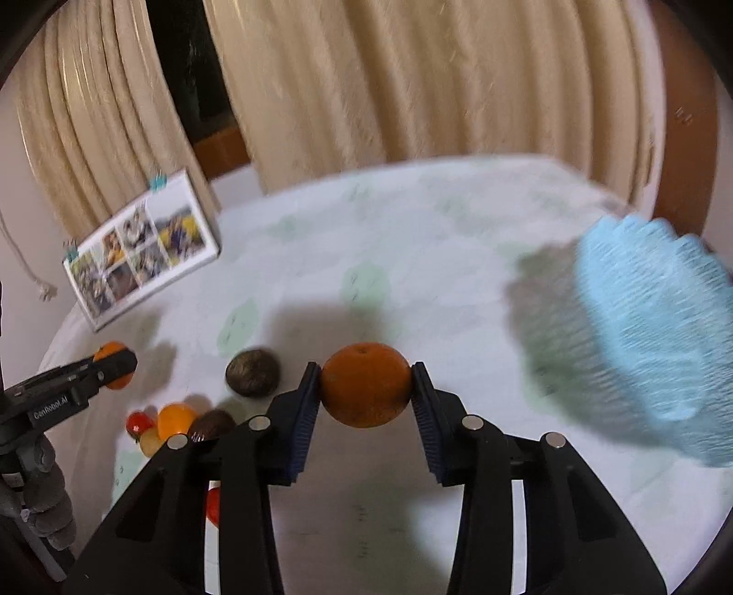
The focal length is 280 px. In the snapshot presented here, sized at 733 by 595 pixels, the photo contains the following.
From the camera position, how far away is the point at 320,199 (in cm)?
41.4

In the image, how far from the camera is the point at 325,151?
0.57 metres

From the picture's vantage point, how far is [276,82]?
473 millimetres

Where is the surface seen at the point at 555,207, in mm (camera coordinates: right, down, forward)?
(245, -117, 284)

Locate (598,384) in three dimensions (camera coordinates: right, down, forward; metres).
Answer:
(0.151, 0.055, 0.128)

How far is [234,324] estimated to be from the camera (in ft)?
0.82

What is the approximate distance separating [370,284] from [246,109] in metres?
0.52

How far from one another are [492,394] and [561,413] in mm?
47

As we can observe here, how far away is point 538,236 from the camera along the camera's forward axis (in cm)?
24.9

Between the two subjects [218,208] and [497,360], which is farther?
[218,208]

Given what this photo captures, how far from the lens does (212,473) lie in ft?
0.20

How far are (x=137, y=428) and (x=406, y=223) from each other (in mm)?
344

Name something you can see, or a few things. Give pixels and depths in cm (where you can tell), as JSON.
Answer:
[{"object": "smaller orange", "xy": [365, 385], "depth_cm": 10.5}, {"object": "light blue lattice basket", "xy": [651, 330]}]

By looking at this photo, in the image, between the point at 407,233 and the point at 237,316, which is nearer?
the point at 237,316

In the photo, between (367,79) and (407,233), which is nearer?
(407,233)

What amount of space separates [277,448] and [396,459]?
0.09 meters

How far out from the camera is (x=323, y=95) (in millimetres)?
450

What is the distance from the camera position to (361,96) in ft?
1.78
